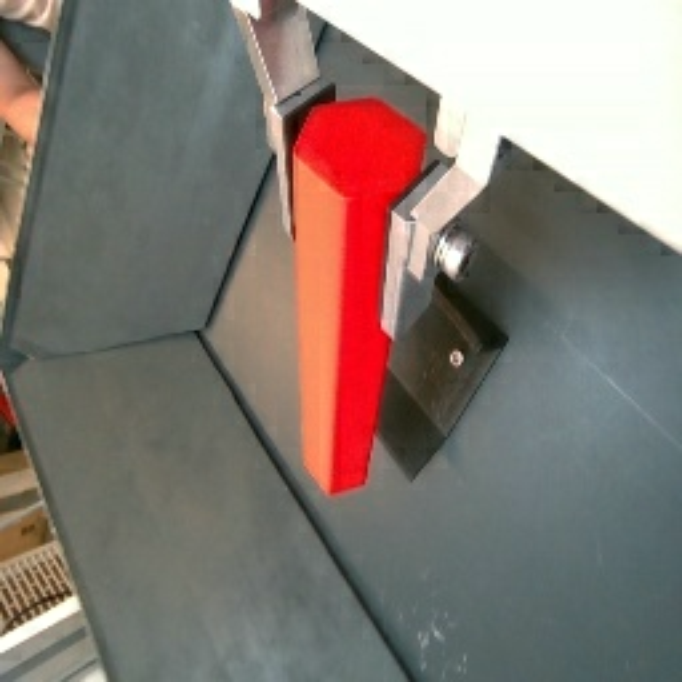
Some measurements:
Distance from camera to pixel (656,571): does it exceed 19 cm? Reply YES or NO.
YES
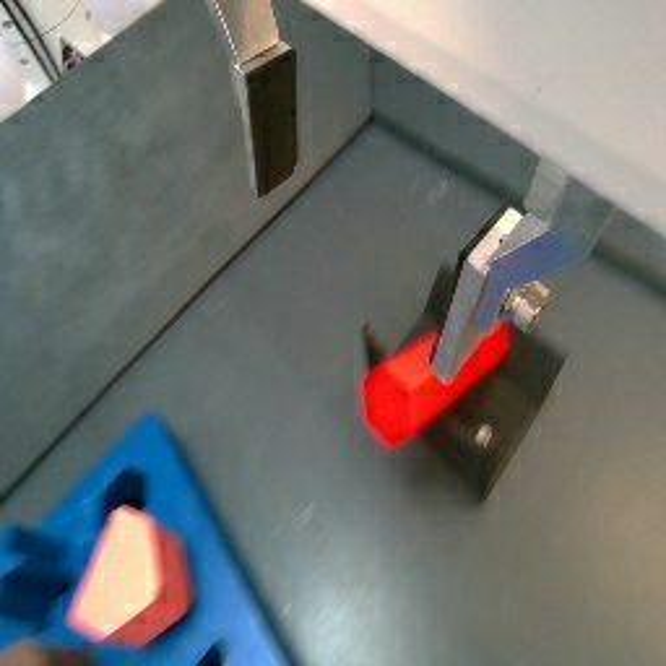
Distance from camera to pixel (344,433): does it exceed 10 cm? Reply YES or NO.
YES
